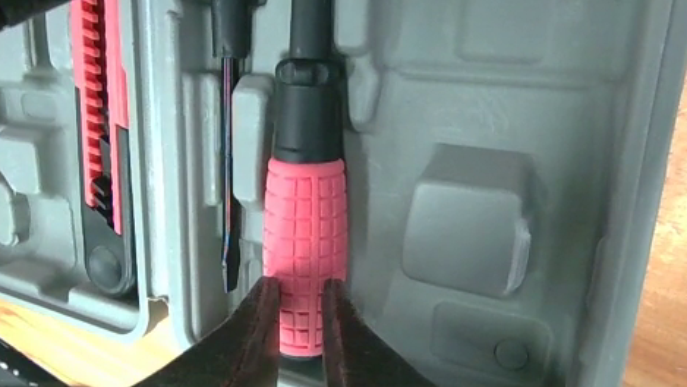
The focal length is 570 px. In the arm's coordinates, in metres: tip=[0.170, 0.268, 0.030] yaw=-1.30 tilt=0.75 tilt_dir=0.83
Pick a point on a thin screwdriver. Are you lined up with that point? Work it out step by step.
Thin screwdriver: at (305, 200)
Spot straight below the gripper: (303, 293)
Error right in the image: about 0.002 m
Error up in the image: about 0.025 m
Image right, in the arm's axes = (cos(yaw), sin(yaw)) = (cos(-1.30), sin(-1.30)) = (0.267, -0.964)
Image up, in the arm's axes = (-sin(yaw), cos(yaw)) = (0.964, 0.267)
Move = error right * image right + error up * image up = 0.002 * (0.267, -0.964) + 0.025 * (0.964, 0.267) = (0.025, 0.005) m
New position = tip + move = (0.170, 0.268) + (0.025, 0.005) = (0.195, 0.273) m
Distance to move = sqrt(0.025^2 + 0.005^2) = 0.025 m
Lined up (within 0.02 m)? 0.025 >= 0.02, so no
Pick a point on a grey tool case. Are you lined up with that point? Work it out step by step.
Grey tool case: at (516, 6)
Spot straight below the gripper: (303, 293)
Error right in the image: about 0.046 m
Error up in the image: about 0.070 m
Image right, in the arm's axes = (cos(yaw), sin(yaw)) = (cos(-1.30), sin(-1.30)) = (0.267, -0.964)
Image up, in the arm's axes = (-sin(yaw), cos(yaw)) = (0.964, 0.267)
Move = error right * image right + error up * image up = 0.046 * (0.267, -0.964) + 0.070 * (0.964, 0.267) = (0.080, -0.026) m
New position = tip + move = (0.170, 0.268) + (0.080, -0.026) = (0.250, 0.242) m
Distance to move = sqrt(0.080^2 + (-0.026)^2) = 0.084 m
Lined up (within 0.02 m)? 0.084 >= 0.02, so no
